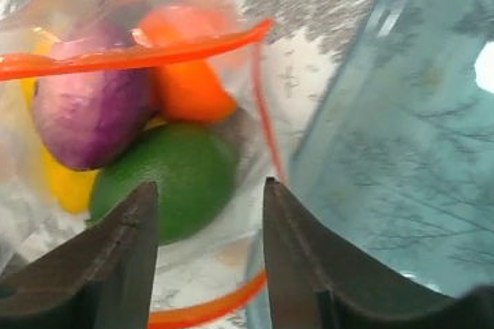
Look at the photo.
Give the distance from the end effector fingertips to the purple onion.
A) 3 in
B) 2 in
C) 5 in
D) 7 in
C) 5 in
Checking alignment with the bag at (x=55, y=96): does the arm go left or right?
A) left
B) right
A) left
Figure out the distance from the fingertips to the green lime.
A) 2 in
B) 5 in
C) 3 in
D) 1 in
B) 5 in
How far is it, along the gripper's heading, from the fingertips to the bag?
A) 7 in
B) 4 in
C) 2 in
B) 4 in
